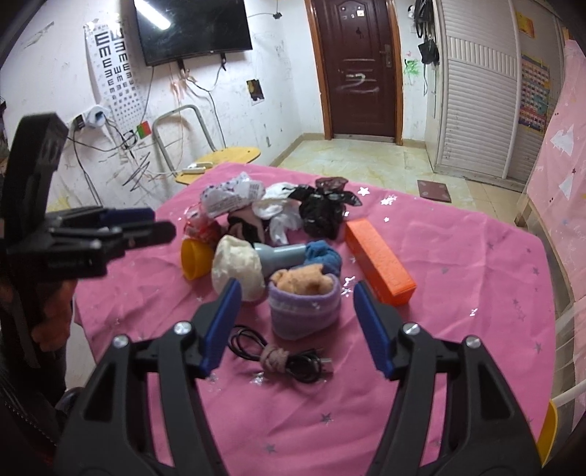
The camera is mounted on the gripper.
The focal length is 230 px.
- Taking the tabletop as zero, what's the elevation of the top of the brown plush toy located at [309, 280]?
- Approximately 0.045m
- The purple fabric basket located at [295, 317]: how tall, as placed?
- Approximately 0.038m
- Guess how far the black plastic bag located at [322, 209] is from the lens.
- Approximately 0.227m
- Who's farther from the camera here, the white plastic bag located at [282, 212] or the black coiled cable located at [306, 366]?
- The white plastic bag
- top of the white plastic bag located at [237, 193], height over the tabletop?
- Approximately 0.073m
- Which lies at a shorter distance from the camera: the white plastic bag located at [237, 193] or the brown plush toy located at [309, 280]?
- The brown plush toy
